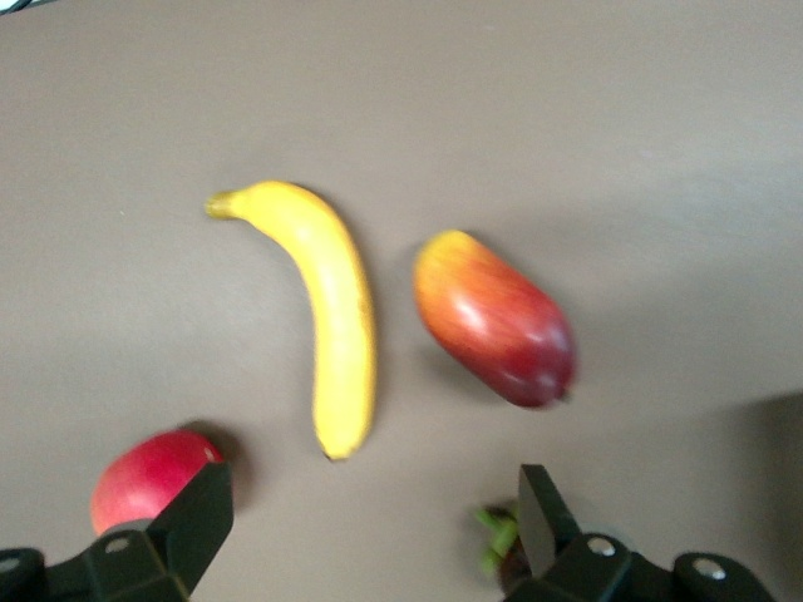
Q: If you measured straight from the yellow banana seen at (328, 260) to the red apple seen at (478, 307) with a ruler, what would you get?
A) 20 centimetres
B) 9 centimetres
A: B
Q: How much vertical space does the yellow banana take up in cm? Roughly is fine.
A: 4 centimetres.
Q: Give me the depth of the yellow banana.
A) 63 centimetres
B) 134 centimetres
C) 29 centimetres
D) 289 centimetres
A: C
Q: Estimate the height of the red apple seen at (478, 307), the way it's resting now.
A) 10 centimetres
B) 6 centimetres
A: B
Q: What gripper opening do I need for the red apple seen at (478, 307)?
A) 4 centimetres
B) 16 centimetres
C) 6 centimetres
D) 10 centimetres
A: C
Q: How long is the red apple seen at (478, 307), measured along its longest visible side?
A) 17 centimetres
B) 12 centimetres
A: B
